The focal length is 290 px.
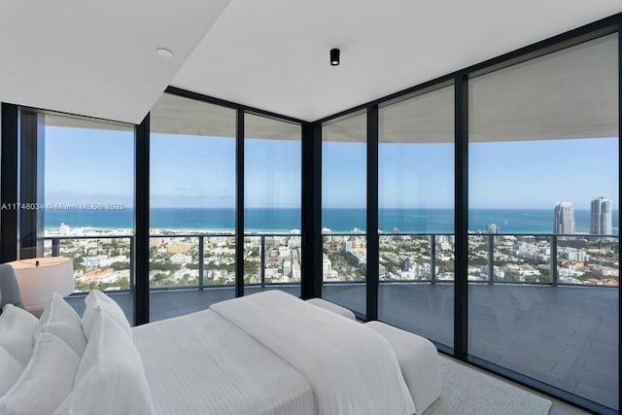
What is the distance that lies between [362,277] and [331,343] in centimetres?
222

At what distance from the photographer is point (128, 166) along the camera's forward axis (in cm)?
309

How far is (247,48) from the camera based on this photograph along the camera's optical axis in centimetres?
241

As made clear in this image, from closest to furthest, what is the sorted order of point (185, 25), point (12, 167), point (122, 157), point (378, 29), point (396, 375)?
point (185, 25)
point (396, 375)
point (378, 29)
point (12, 167)
point (122, 157)

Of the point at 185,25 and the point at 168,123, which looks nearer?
the point at 185,25

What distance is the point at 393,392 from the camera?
5.65ft

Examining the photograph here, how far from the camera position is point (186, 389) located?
1443 mm

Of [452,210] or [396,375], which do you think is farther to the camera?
[452,210]

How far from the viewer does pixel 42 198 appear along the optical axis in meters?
2.70

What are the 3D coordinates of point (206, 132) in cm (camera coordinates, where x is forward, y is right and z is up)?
(355, -126, 90)

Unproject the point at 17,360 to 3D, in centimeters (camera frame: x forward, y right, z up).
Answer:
(135, -134, -70)

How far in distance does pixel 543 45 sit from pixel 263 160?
3.13 meters

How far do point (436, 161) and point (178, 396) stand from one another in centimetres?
295

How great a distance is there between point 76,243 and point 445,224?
368 cm

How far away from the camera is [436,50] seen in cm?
242

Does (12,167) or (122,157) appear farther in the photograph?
(122,157)

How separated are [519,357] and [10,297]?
3.78m

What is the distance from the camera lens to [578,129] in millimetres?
2268

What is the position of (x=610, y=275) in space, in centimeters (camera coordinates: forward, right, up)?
(210, 214, -49)

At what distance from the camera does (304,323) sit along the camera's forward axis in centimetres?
209

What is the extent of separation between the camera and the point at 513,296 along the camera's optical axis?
2.59 meters

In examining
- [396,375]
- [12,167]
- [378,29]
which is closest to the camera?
[396,375]

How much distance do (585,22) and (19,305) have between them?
13.9ft
